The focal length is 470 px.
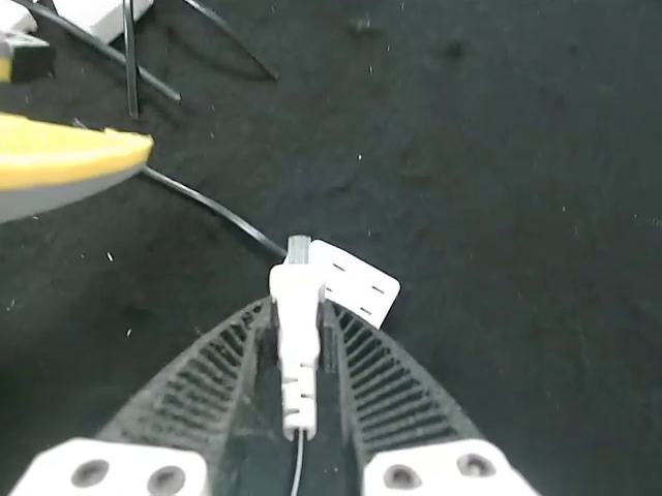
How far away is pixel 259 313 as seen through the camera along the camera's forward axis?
0.12m

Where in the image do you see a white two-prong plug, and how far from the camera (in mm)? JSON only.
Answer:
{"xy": [297, 357], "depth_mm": 124}

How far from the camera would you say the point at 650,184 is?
0.920 ft

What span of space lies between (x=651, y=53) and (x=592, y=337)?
0.654 feet

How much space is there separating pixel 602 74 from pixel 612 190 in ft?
0.26

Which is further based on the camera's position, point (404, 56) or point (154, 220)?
point (404, 56)

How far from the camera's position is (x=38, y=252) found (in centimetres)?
22.5

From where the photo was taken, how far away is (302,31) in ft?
0.93

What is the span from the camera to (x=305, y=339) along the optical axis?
0.12 metres

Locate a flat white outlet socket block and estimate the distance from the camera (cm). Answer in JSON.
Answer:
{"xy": [357, 282], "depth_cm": 21.7}

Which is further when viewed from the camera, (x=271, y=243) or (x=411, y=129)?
(x=411, y=129)

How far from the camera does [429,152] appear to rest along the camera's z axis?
0.879ft

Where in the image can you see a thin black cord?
[208,202]

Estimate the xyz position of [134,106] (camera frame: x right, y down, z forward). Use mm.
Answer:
(-102, -72, 252)

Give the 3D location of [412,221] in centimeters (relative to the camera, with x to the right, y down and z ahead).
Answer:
(4.7, -1.1, 25.4)

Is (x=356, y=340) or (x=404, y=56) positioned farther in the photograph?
(x=404, y=56)

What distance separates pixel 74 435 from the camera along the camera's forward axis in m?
0.20

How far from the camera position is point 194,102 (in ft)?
0.84

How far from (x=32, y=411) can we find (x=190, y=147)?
0.14m

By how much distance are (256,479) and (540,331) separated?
0.16 metres
